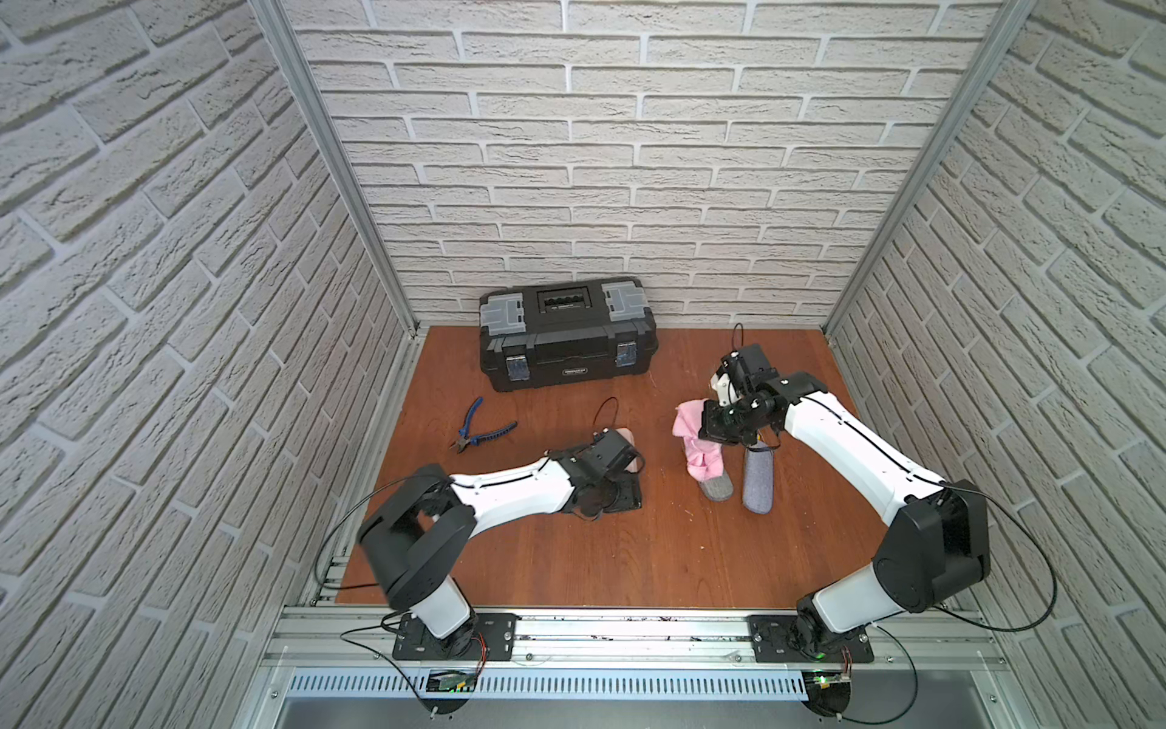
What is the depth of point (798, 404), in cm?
57.8
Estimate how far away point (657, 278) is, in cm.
114.8
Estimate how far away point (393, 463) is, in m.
0.972
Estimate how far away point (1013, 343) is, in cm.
71.4
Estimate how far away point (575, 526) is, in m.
0.886
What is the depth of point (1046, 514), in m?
0.663
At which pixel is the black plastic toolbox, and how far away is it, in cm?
(563, 333), 97.4 cm
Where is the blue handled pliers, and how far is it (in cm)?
(463, 440), 98.6 cm
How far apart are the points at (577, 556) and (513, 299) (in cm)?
57.8
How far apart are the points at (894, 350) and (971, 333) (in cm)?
21.1
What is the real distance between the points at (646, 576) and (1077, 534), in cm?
64.0
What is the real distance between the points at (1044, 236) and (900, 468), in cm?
49.4
